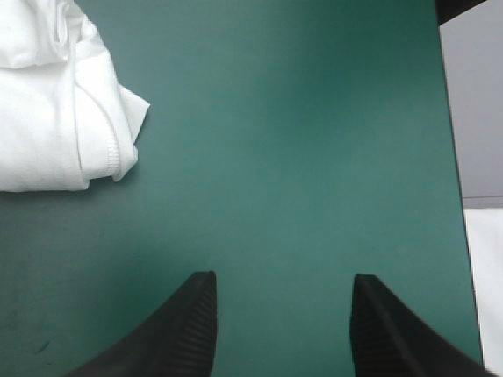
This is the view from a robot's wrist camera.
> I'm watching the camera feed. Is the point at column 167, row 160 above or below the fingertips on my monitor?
above
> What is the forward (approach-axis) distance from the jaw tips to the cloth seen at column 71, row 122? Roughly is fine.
~6 inches
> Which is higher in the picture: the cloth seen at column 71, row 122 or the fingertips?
the cloth seen at column 71, row 122
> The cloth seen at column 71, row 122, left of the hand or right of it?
left
